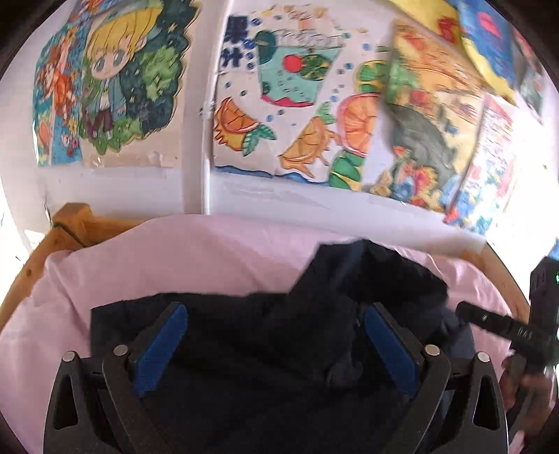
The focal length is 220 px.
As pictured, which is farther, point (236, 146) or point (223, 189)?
point (223, 189)

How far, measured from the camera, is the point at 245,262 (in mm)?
269

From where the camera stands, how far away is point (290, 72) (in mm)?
244

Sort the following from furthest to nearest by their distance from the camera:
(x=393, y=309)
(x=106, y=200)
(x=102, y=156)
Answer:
(x=106, y=200)
(x=102, y=156)
(x=393, y=309)

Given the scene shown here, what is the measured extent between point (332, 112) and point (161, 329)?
34.4cm

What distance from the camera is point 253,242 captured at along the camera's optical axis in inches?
11.95

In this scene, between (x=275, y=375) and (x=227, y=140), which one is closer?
(x=275, y=375)

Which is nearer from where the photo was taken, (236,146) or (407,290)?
(407,290)

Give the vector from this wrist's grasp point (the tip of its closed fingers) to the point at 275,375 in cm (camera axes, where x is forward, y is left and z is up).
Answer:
(3.0, -0.1, -7.9)

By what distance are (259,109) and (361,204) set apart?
0.826 feet

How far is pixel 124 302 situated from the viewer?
0.16m

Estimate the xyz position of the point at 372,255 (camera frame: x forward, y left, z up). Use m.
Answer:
(0.224, -0.109, -0.014)

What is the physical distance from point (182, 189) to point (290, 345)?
32.7 cm

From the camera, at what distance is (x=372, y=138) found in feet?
1.00

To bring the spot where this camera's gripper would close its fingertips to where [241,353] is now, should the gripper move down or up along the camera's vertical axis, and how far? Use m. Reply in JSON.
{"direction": "down", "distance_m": 0.061}

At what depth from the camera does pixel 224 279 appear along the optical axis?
0.24 meters

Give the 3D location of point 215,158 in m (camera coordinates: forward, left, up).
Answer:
(0.325, 0.097, 0.139)

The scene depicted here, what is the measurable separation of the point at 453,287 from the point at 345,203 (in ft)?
0.95

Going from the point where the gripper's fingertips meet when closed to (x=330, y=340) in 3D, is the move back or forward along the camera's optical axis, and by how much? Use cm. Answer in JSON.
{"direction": "forward", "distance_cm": 3.5}

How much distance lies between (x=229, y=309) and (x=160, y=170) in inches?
11.75

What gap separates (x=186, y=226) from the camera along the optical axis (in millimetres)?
296

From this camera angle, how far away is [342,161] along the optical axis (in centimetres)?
33.3

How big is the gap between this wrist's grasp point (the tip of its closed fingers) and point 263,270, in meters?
0.14

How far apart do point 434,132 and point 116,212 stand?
0.67 m

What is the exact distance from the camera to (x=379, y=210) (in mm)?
395

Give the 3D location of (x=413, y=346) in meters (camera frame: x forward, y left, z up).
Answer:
(0.066, -0.055, -0.041)

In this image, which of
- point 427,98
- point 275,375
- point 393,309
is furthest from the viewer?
point 427,98
